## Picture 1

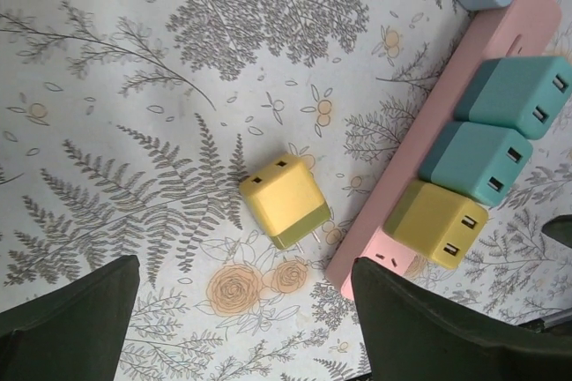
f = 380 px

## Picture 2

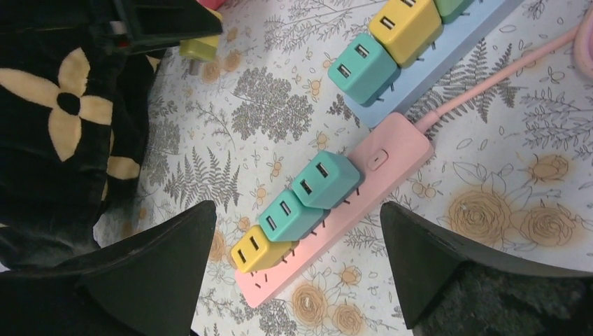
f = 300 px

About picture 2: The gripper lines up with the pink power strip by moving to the right.
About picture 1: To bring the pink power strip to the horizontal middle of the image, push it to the left.
